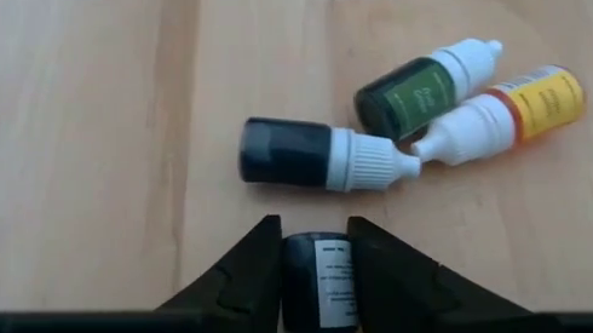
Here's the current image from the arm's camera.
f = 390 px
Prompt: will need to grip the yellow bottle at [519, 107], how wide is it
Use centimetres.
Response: 1.5cm.

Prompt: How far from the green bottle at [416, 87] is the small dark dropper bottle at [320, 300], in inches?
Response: 2.2in.

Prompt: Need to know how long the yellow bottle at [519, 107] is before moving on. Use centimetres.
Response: 4.6cm.

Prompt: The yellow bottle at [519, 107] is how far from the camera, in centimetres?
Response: 9.7cm.

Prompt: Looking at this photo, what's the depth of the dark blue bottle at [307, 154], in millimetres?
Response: 95mm.

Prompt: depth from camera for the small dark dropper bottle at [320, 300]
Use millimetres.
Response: 83mm.

